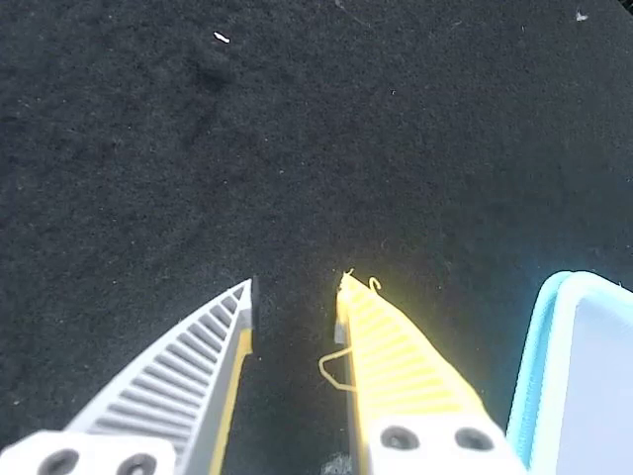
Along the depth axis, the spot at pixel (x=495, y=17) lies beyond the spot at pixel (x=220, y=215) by 8.1cm.
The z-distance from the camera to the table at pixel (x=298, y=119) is 20.2cm.
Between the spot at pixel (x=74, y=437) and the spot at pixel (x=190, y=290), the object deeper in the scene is the spot at pixel (x=190, y=290).
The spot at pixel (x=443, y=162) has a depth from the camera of 22.1cm.
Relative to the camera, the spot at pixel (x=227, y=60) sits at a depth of 19.8cm.
